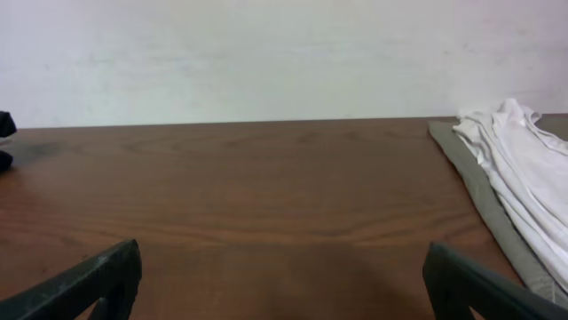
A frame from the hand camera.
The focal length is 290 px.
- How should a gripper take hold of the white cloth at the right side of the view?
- Pinch a raised fold gently
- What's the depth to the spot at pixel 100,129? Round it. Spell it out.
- Sixty-three centimetres.
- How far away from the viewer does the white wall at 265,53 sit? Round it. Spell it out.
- Fifty-six centimetres.
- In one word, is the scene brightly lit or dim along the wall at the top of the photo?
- Bright
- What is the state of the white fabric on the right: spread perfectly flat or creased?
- Creased
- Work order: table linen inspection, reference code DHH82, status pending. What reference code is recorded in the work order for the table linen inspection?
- DHH82
